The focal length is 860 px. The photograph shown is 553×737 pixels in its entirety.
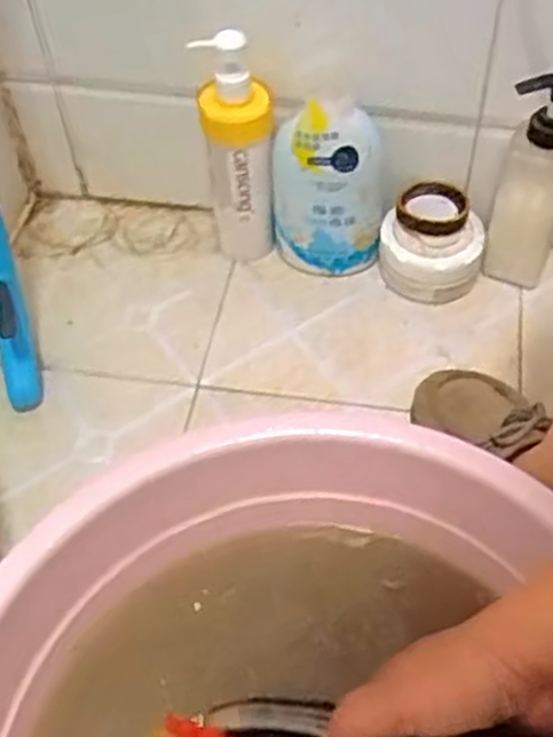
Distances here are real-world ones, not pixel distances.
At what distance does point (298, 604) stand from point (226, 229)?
451 millimetres

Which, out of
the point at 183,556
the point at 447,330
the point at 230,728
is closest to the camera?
the point at 230,728

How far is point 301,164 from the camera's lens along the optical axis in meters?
0.807

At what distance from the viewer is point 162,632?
1.887 feet

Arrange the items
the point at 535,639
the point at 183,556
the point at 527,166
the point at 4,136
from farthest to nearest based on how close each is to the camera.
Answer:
the point at 4,136
the point at 527,166
the point at 183,556
the point at 535,639

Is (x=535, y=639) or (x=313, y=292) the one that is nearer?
(x=535, y=639)

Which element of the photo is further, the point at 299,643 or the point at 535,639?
the point at 299,643

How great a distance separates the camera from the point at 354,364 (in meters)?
0.847

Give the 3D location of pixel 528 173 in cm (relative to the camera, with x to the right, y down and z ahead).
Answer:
(23.9, -18.5, 79.6)

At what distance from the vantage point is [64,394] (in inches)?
32.62

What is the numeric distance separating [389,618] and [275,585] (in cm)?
8.5

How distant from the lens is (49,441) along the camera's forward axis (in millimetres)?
802

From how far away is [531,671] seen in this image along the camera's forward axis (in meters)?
0.372

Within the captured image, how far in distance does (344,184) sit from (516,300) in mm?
220

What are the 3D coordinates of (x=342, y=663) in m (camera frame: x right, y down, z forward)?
(0.047, 0.205, 0.597)

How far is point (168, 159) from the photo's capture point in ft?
3.193

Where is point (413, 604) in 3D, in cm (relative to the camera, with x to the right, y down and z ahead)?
(9.8, 16.7, 60.4)

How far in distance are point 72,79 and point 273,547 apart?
0.558 metres

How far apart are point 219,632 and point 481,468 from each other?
20.8 cm

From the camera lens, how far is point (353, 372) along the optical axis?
84.1cm

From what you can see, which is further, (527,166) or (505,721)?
(527,166)

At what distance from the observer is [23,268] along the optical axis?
0.950 meters

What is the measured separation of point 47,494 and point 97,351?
0.524 ft
